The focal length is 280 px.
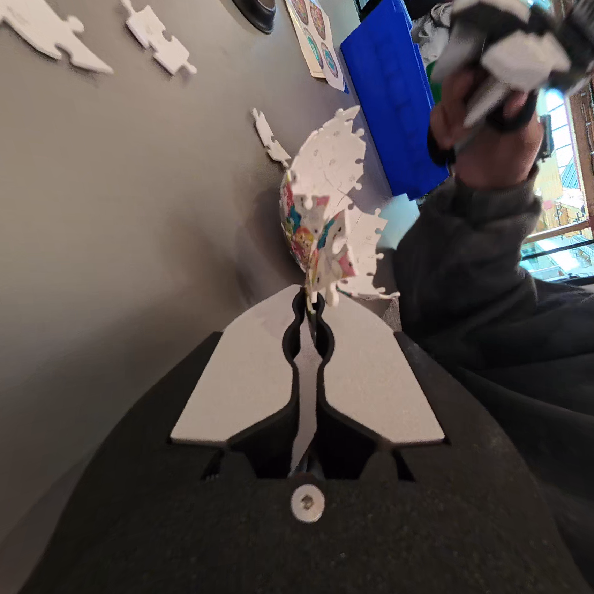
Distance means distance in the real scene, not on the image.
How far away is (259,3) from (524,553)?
14.74 inches

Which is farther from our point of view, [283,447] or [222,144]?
[222,144]

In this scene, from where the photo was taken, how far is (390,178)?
542 mm

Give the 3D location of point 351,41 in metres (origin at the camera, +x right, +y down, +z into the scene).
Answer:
(0.092, -0.416, 0.473)

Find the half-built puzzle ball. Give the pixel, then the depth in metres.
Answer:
[325, 205], 0.148 metres

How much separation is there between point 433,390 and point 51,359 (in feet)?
0.401

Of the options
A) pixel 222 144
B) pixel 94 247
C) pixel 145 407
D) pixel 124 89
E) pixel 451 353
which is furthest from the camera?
pixel 451 353

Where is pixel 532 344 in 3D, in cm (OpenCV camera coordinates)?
(27.8, 5.7, 31.2)

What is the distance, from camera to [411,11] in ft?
6.089

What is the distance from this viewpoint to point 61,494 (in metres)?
0.092

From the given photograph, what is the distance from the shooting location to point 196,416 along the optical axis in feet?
0.223

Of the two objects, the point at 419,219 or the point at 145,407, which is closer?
the point at 145,407

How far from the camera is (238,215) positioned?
0.622ft

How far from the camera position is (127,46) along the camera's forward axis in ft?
0.507

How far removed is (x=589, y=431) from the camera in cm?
22.2

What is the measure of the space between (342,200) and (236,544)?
235 mm

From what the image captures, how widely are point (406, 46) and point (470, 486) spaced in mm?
585

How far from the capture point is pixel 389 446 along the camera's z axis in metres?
0.060
